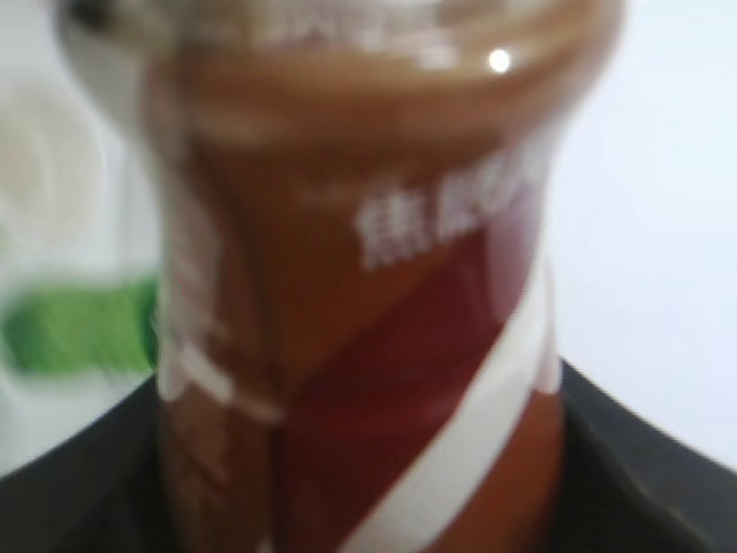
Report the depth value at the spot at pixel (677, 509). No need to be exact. 6cm
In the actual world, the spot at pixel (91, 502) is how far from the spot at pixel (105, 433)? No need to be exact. 2cm
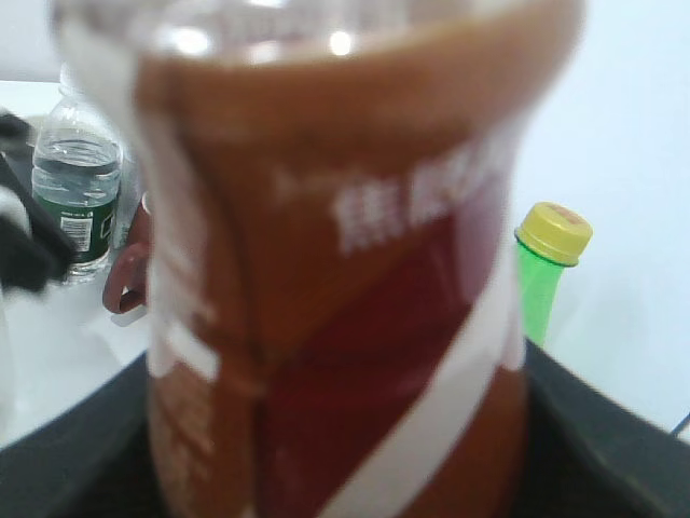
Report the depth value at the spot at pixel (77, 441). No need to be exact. 7cm
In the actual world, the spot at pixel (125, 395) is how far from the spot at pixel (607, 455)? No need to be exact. 7cm
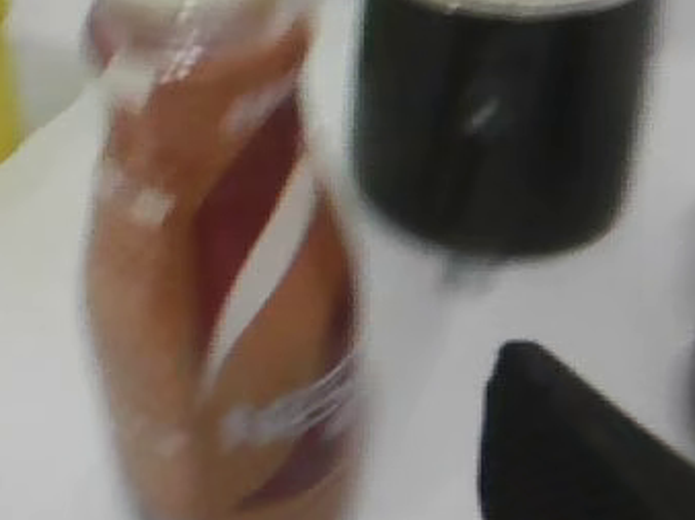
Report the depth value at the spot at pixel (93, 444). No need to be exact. 28cm
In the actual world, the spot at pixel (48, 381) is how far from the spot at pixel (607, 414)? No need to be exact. 23cm
